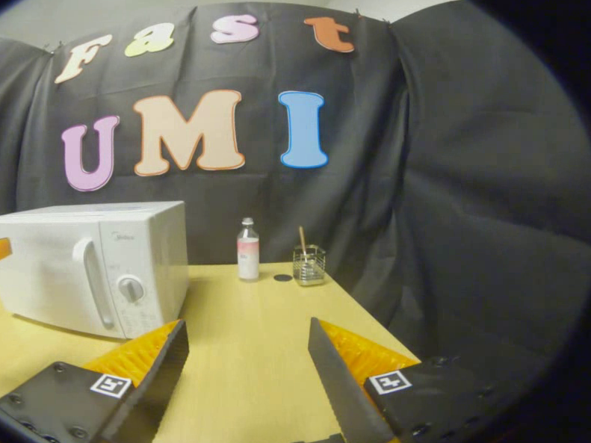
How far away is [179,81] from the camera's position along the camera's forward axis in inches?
25.39

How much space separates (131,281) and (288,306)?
0.35 metres

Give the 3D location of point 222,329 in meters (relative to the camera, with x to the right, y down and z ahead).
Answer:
(-0.130, 0.236, 0.399)

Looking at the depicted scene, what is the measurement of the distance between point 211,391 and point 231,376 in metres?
0.04

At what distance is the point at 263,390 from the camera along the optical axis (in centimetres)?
24.4

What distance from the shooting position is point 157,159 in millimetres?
662

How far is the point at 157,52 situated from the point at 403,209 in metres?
1.20

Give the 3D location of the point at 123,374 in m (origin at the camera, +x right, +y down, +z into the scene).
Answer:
(-0.069, 0.078, 0.063)

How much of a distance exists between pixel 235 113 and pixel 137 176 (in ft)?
1.36

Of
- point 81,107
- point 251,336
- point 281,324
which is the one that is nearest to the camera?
point 251,336

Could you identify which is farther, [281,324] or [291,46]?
[291,46]

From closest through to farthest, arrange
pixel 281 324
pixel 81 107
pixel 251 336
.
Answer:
pixel 251 336
pixel 281 324
pixel 81 107

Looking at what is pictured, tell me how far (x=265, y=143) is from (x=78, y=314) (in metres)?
0.74

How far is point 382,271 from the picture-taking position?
37.37 inches

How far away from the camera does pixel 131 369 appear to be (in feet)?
0.23

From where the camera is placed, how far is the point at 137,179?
0.66 metres

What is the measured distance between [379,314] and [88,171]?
136.8cm

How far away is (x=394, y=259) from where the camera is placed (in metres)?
0.93

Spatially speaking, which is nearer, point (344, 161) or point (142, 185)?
point (142, 185)

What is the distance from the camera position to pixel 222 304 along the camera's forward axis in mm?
511

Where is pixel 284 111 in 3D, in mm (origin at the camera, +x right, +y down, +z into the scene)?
(-22, -429, 751)

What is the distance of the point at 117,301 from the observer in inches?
10.83
